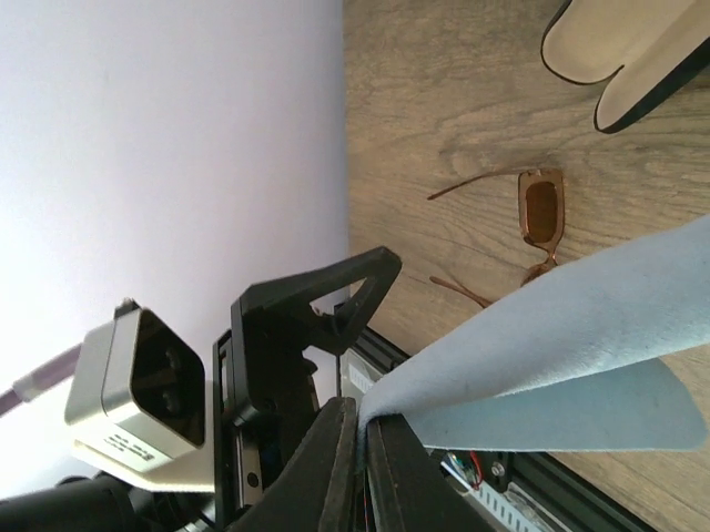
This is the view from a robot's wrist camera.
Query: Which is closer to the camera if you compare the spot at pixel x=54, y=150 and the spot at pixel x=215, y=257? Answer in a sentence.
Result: The spot at pixel x=54, y=150 and the spot at pixel x=215, y=257 differ in depth, and the closer of them is the spot at pixel x=54, y=150.
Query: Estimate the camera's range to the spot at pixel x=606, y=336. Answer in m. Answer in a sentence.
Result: Measured from the camera, the spot at pixel x=606, y=336 is 0.110 m away.
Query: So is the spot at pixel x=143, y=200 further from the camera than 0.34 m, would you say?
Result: yes
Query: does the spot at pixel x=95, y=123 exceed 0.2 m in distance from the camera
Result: yes
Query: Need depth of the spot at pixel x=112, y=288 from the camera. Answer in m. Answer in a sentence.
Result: The camera depth at the spot at pixel x=112, y=288 is 0.588 m.
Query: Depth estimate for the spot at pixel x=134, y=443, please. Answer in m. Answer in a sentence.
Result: The spot at pixel x=134, y=443 has a depth from the camera of 0.139 m.
